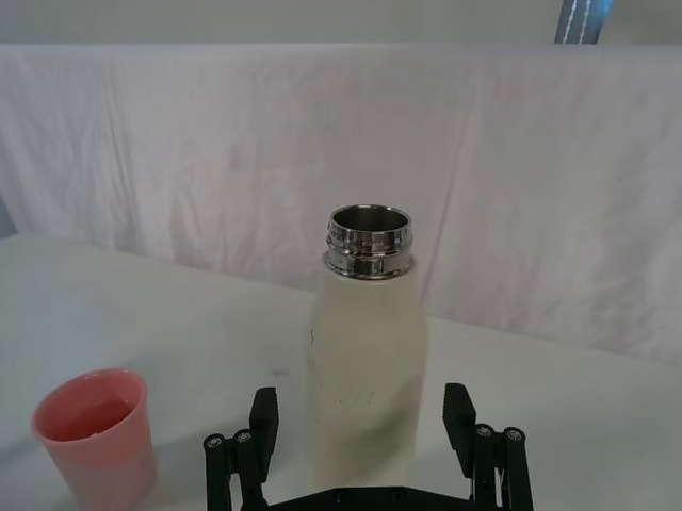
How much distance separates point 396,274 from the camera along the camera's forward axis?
0.188m

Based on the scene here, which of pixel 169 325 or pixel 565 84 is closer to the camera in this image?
pixel 565 84

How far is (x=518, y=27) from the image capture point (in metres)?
0.622

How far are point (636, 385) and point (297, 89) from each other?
507mm

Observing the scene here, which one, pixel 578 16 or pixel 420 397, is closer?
pixel 420 397

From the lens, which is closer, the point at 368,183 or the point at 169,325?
the point at 169,325

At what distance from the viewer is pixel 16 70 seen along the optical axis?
680 millimetres

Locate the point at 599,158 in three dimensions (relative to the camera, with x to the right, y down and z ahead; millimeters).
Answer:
(276, -113, 451)

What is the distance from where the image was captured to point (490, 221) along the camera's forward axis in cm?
51.6

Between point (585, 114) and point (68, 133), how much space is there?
2.515ft

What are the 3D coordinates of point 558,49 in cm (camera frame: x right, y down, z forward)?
(22.2, -22.1, 43.2)

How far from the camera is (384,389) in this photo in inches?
7.77

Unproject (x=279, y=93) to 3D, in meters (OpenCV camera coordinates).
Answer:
(-0.085, -0.221, 0.545)

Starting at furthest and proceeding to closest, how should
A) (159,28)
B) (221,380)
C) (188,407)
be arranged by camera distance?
1. (159,28)
2. (221,380)
3. (188,407)

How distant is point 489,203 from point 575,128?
0.120 m

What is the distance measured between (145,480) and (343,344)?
0.219 m

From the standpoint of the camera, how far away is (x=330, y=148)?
0.550 metres

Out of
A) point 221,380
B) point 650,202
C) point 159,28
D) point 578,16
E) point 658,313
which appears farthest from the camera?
point 159,28

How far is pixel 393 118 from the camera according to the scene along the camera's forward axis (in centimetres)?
50.6

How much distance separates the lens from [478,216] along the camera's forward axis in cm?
51.8

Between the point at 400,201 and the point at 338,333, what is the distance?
37.5cm

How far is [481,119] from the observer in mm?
472

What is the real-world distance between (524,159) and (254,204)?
1.229ft
